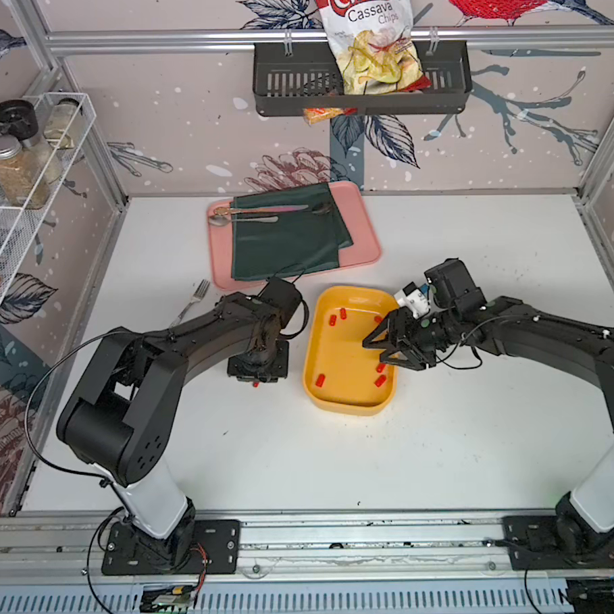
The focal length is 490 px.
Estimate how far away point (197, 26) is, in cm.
93.8
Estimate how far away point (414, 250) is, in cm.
111.1
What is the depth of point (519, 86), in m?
1.091
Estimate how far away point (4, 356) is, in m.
0.858
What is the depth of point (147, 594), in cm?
71.9
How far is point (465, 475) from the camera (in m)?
0.832
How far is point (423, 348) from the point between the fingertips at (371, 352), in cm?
10.8
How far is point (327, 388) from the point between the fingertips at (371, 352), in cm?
11.6
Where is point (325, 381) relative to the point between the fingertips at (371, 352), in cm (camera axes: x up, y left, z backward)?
-6.7, 8.2, -5.0
